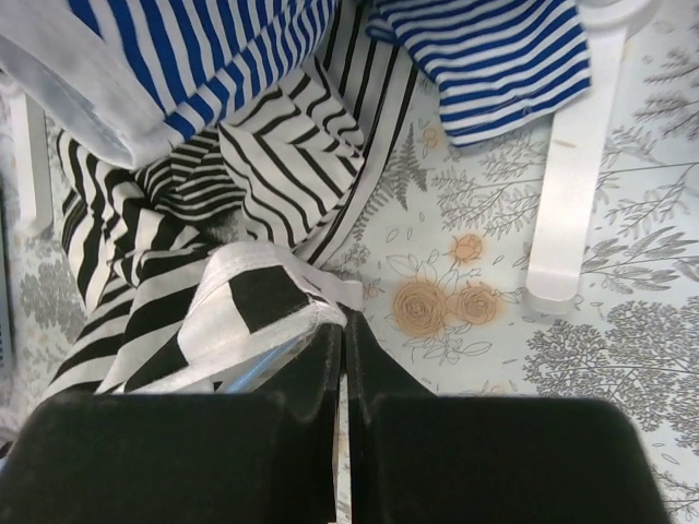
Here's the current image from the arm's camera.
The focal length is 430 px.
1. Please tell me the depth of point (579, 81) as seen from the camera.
0.234 meters
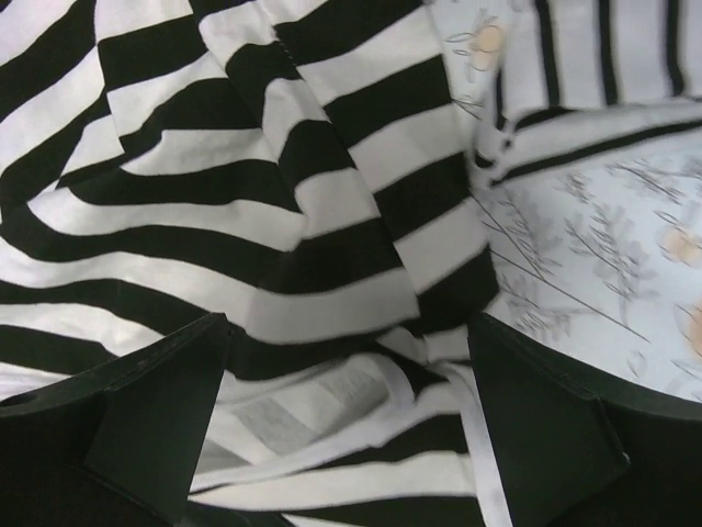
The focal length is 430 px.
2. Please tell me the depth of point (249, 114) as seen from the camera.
0.169 meters
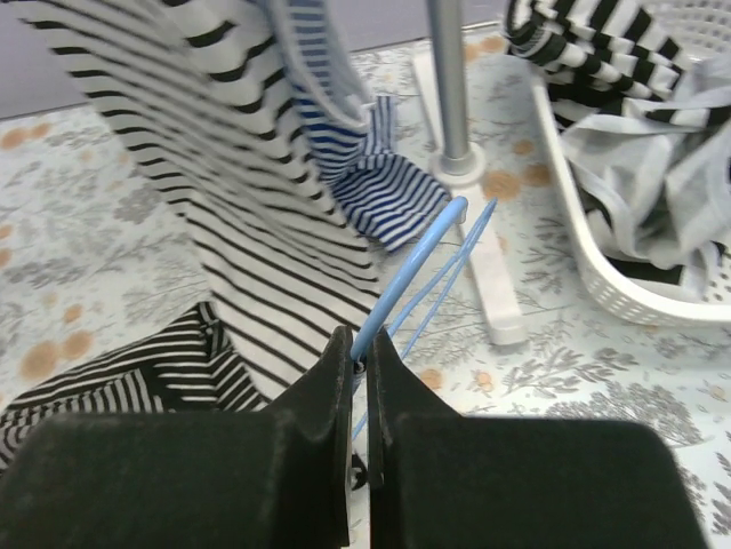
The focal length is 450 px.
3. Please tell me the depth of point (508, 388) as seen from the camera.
0.365 meters
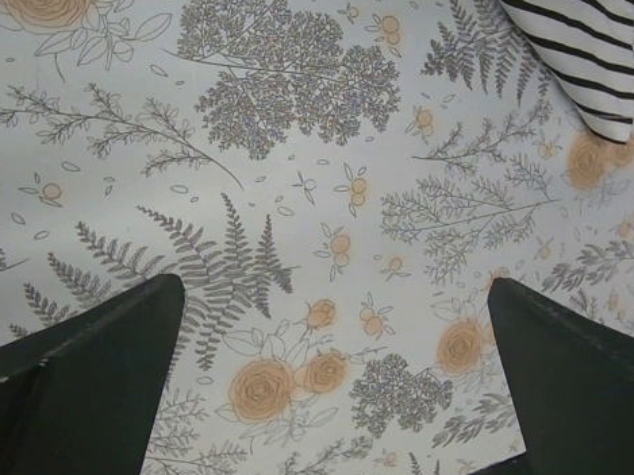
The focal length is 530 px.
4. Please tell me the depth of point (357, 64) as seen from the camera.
0.301 meters
